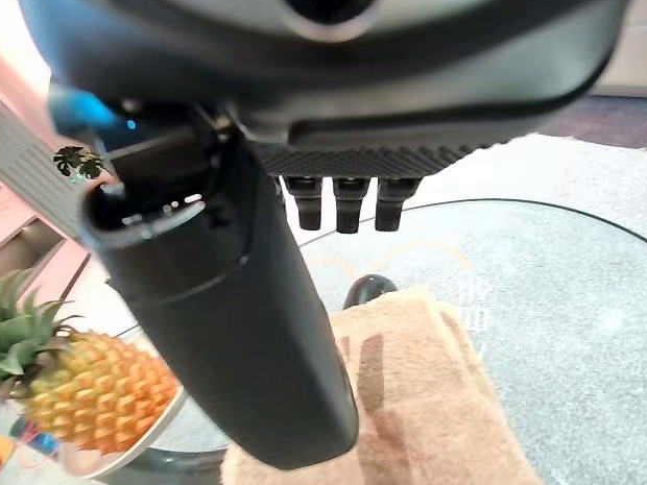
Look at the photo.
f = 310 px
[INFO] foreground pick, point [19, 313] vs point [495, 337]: Point [19, 313]
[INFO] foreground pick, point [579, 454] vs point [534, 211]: Point [579, 454]
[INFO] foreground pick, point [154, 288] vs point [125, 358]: Point [154, 288]
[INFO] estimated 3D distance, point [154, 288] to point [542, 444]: 57cm
